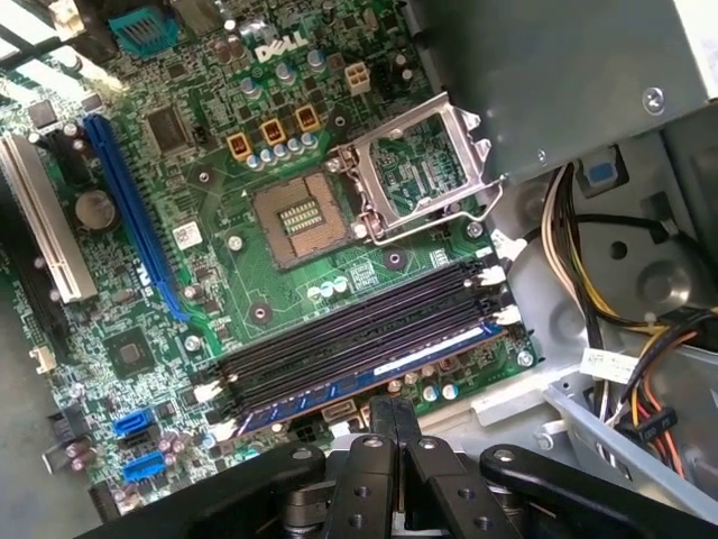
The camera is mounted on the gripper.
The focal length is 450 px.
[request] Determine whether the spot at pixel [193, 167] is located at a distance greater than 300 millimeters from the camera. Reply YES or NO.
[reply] NO
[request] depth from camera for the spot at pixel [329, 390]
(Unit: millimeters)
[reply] 210
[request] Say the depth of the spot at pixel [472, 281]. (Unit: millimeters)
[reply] 218
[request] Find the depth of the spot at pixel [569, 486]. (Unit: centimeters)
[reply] 9.3
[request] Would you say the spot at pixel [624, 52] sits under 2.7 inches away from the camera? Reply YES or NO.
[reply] NO
